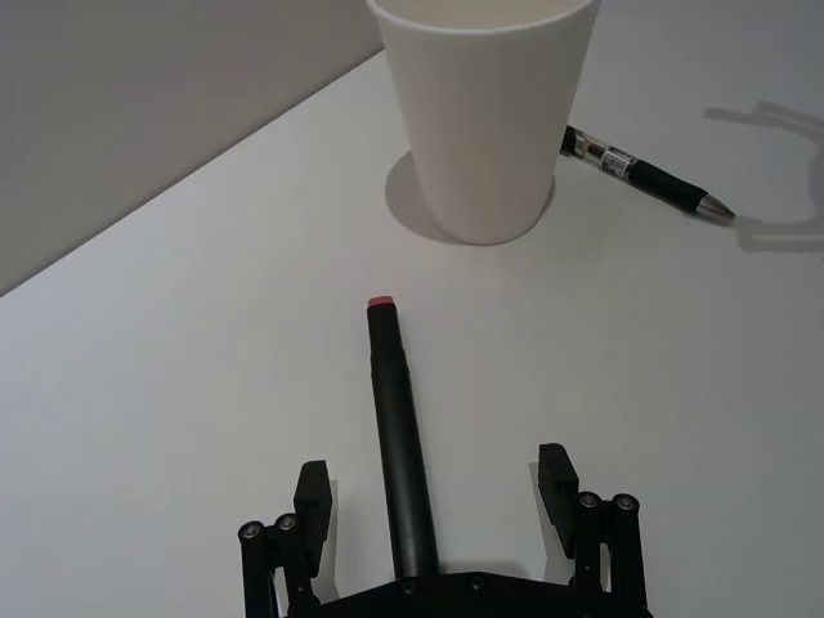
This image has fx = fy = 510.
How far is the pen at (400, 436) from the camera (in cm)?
18.3
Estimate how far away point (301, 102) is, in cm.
34.2
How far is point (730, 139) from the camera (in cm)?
28.8
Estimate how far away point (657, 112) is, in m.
0.309
